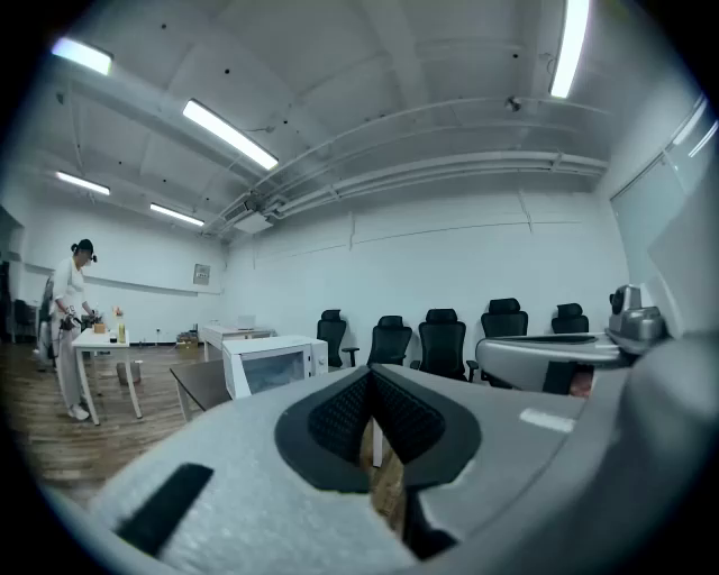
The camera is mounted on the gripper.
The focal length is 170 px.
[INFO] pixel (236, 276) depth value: 400 cm
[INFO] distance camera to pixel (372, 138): 206 cm
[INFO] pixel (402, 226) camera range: 231 cm
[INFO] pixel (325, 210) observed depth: 299 cm
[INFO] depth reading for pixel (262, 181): 212 cm
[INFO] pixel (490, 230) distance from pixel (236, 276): 554 cm
